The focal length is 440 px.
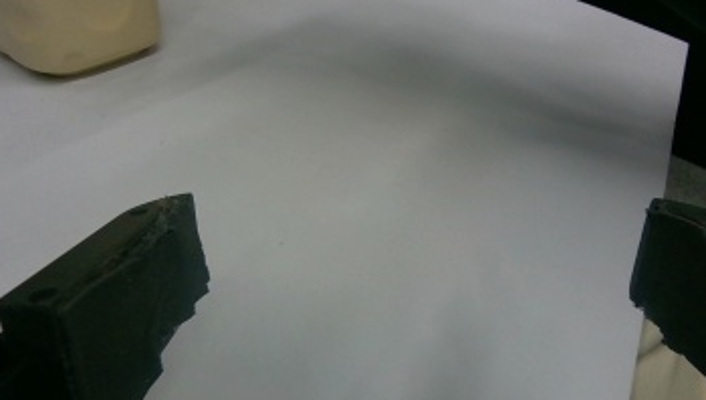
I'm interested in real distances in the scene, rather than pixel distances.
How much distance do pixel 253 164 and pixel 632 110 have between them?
28.6cm

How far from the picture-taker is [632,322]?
0.185 m

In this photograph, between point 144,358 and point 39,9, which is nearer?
point 144,358

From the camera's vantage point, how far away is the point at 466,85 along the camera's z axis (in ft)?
1.024

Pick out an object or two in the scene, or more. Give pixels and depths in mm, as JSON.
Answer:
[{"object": "cream cup", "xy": [59, 5], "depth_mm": 224}]

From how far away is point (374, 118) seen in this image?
0.876 ft

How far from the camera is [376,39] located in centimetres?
34.4

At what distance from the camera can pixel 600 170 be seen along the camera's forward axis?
26.1 centimetres

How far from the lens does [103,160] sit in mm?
213

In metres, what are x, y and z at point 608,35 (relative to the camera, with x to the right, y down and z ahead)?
(0.256, -0.165, 0.423)

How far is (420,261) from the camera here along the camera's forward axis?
0.194 m

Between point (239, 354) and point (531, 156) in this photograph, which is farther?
point (531, 156)

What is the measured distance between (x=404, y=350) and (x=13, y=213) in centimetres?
16.8

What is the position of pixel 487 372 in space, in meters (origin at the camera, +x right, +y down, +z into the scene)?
(0.050, 0.064, 0.161)

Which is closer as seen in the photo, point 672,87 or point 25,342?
point 25,342

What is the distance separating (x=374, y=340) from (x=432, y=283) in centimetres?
3.8

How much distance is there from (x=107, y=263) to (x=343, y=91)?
23.3 centimetres

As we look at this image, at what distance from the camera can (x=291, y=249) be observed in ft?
0.623
